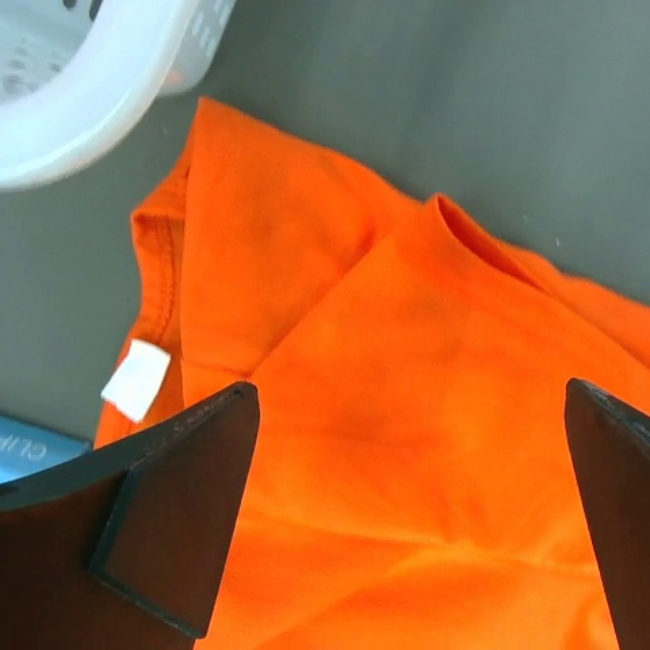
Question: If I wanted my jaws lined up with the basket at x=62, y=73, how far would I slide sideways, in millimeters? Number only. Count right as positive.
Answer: -64

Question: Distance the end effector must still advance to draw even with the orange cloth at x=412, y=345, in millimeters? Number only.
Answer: 38

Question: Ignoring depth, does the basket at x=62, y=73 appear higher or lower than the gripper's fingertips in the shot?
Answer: higher

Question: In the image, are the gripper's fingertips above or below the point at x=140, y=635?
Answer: above

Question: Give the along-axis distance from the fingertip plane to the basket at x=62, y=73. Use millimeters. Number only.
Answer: 15

